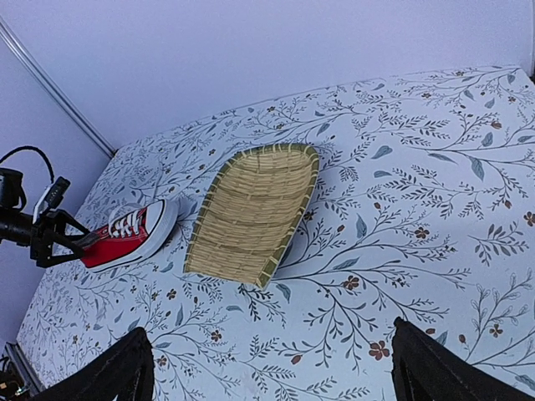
- forward reach from fingertips to the shoe (cm): 30
- forward reach from fingertips to the basket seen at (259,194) (cm): 31
- sideways alignment to the shoe (cm): left by 22
- the basket left or right of hand: left
